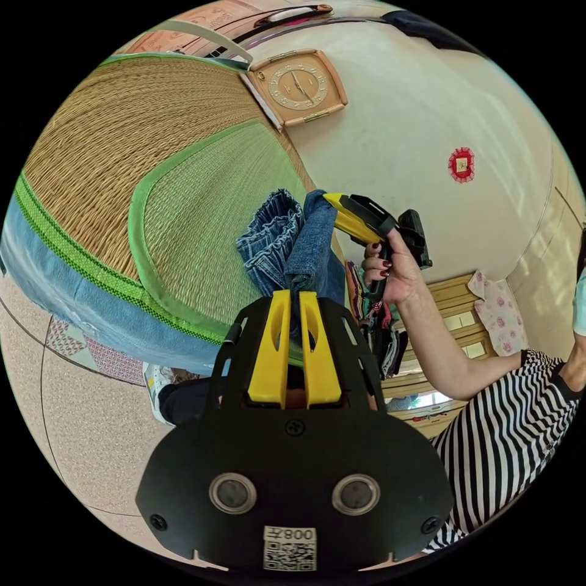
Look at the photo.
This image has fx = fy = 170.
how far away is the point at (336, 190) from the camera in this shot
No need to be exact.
1.20 metres
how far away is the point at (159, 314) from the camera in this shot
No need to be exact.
0.14 metres
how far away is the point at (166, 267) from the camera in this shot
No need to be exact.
0.15 metres
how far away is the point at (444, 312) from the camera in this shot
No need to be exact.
1.99 metres
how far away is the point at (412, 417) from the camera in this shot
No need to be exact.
1.64 metres
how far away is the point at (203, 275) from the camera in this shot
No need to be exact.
0.20 metres
